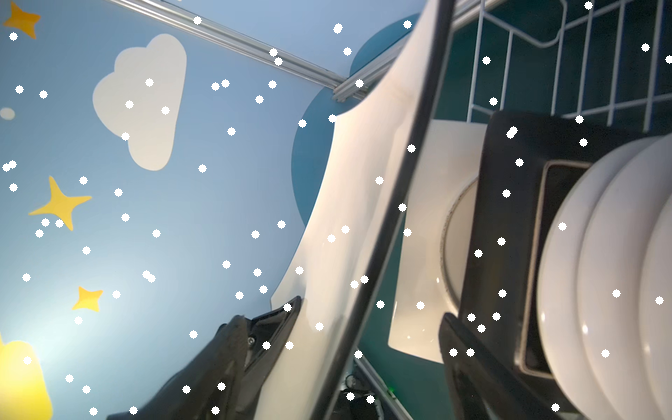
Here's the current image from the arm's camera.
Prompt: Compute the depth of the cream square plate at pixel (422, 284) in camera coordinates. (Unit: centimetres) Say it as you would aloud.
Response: twenty-two centimetres

